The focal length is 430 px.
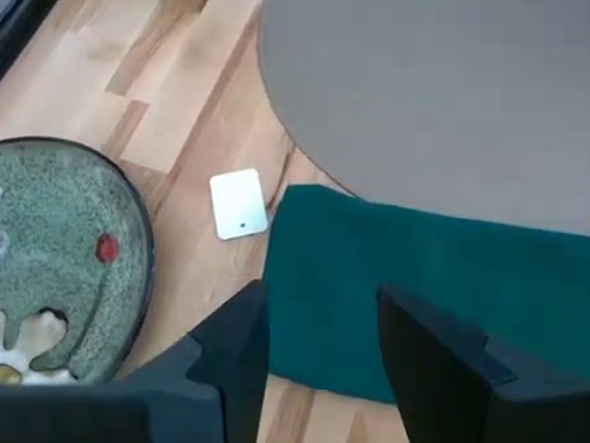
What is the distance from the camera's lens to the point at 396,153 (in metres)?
0.309

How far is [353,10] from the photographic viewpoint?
0.363 m

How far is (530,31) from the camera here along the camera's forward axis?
1.099ft

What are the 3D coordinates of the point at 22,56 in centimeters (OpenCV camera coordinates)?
(-23.9, -14.4, 37.5)

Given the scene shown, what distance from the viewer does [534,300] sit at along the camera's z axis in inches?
10.06

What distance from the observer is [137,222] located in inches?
11.00

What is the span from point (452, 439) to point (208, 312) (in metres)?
0.226

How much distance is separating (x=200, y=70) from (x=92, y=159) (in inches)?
4.56

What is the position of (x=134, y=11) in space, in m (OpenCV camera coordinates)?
(-0.143, -0.187, 0.384)

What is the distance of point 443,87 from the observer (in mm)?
325

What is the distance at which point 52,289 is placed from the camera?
0.280m

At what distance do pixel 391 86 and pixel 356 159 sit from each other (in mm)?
69

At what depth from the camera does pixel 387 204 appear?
0.968ft

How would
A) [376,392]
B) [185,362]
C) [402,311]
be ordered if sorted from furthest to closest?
[376,392] > [402,311] > [185,362]

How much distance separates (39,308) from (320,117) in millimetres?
234

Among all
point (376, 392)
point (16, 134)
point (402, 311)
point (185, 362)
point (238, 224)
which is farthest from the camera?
point (16, 134)

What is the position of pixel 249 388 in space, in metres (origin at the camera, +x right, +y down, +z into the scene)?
(-0.008, 0.029, 0.076)

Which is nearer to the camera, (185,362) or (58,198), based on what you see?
(185,362)

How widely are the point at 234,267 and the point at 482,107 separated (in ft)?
0.689

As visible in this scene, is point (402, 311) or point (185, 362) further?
point (402, 311)

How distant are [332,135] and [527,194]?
5.44 inches

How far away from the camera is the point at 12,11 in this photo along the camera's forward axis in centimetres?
37.2
